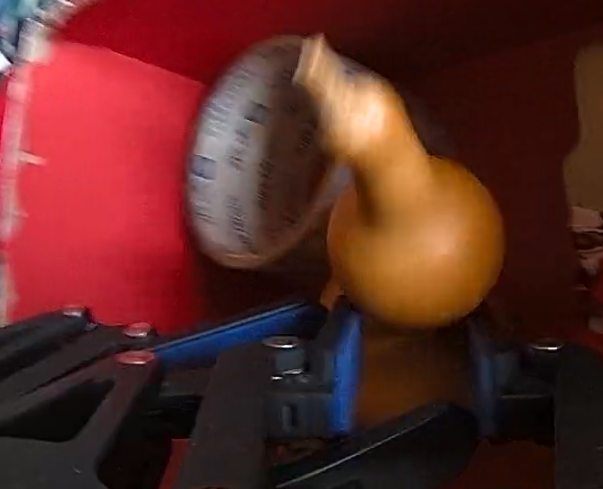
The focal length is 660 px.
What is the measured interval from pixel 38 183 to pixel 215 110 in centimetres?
7.7

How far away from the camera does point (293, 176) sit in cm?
29.1

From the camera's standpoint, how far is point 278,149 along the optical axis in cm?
28.2

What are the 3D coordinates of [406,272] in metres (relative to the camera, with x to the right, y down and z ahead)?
(0.019, 0.005, 0.120)

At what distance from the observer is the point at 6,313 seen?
207 millimetres

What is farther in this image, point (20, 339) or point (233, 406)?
point (20, 339)

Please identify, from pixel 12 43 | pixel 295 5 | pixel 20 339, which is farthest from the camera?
pixel 12 43

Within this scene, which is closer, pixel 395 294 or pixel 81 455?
pixel 81 455

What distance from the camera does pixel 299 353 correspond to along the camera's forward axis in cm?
10.3

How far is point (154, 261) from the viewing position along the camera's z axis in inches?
9.90

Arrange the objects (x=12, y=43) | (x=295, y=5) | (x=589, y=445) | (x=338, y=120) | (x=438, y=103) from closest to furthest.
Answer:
(x=589, y=445), (x=338, y=120), (x=295, y=5), (x=438, y=103), (x=12, y=43)

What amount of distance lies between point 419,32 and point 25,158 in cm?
14.3

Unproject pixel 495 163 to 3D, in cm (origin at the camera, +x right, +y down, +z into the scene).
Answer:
(6.6, -2.7, 22.1)

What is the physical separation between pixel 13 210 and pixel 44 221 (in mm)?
12

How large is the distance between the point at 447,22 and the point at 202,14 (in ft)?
0.267

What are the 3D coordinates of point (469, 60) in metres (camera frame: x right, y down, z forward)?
(0.061, -0.067, 0.233)

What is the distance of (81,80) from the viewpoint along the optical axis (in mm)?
234

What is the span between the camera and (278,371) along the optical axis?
0.325 feet

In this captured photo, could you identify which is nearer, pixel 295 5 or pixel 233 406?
pixel 233 406

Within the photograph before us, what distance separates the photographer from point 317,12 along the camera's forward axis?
8.09 inches

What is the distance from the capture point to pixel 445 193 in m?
0.119

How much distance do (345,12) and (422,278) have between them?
117mm

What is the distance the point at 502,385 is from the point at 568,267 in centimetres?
11.5
